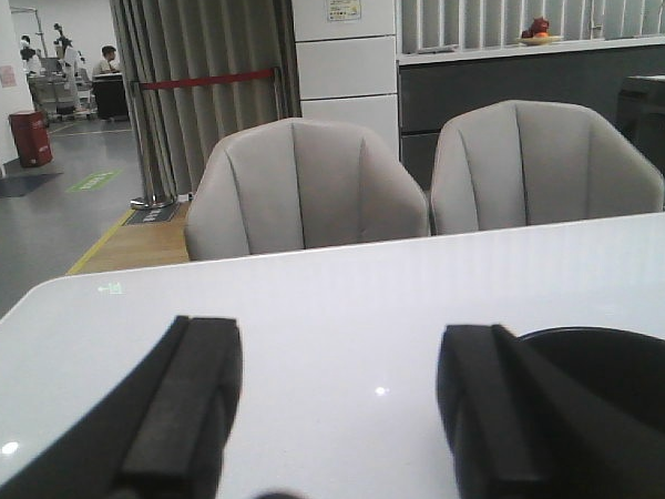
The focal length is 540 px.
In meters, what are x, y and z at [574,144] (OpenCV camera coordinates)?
(0.524, -0.227, 1.169)

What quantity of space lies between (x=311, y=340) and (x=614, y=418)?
56.8cm

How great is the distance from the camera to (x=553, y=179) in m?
1.19

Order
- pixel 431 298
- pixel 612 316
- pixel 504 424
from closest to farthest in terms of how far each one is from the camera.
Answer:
pixel 504 424 → pixel 612 316 → pixel 431 298

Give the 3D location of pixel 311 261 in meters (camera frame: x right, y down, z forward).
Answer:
(-0.032, 0.018, 0.856)

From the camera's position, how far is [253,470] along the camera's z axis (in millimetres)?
451

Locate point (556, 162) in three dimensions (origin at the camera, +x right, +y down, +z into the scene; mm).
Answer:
(490, -190, 1181)

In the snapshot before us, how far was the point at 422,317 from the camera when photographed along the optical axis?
2.181 ft

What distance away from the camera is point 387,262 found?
0.83 m

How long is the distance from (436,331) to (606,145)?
0.74 m

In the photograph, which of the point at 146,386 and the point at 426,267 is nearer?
the point at 146,386

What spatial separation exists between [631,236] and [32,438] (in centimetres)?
84.3

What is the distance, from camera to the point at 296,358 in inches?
23.73

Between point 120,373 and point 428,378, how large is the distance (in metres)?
0.33

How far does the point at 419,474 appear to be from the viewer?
43.0 cm

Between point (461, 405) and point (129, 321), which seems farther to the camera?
point (129, 321)

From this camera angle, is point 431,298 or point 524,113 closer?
point 431,298

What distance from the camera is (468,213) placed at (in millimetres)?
1151

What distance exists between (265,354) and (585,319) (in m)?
0.37

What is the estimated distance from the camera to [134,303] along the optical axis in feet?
2.48

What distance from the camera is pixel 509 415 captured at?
8.8cm

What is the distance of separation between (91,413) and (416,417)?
0.44 meters

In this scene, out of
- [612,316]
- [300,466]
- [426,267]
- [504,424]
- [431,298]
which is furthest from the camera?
[426,267]
